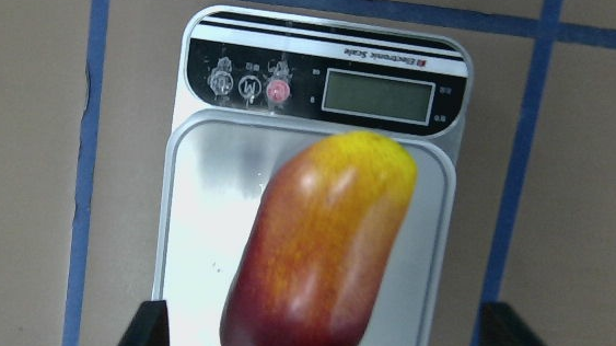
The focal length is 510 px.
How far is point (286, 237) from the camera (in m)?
0.206
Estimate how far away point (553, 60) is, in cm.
27.4
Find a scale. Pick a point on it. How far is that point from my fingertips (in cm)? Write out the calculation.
Where the fingertips would meet: at (313, 272), depth ≈ 15.9 cm
Scale: at (271, 81), depth ≈ 27.0 cm
Ahead = object depth - fingertip depth = 27.0 - 15.9 = 11.1 cm
Right of the fingertips ≈ -1.4 cm
Down from the fingertips ≈ -7.4 cm
Straight-line distance = √(ahead² + right² + down²) = √(11.1² + (-1.4)² + (-7.4)²) = 13.4 cm
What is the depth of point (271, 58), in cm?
26.9
